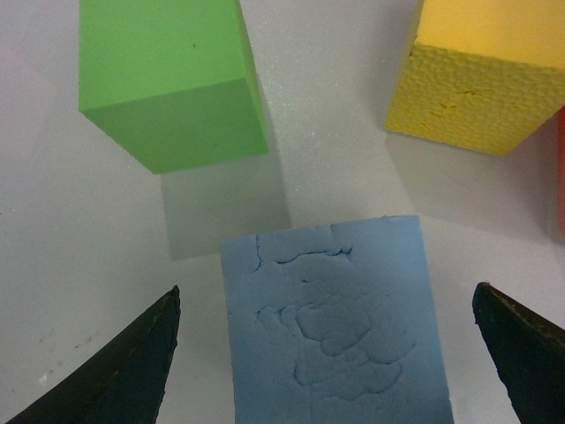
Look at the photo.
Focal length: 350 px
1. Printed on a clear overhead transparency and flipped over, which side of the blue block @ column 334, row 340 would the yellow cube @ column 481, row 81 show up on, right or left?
left
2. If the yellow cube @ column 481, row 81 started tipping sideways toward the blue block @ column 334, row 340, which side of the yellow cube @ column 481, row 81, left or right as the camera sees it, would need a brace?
left
